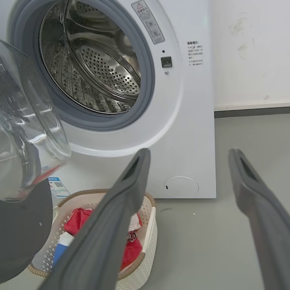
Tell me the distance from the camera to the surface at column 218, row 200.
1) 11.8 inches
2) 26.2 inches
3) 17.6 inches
2)

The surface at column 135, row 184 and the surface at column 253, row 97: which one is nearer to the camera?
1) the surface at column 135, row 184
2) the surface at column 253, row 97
1)

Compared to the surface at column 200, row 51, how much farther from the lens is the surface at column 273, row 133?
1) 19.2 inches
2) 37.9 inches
1)

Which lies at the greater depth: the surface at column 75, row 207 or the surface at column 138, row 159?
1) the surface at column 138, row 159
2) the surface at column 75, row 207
2)

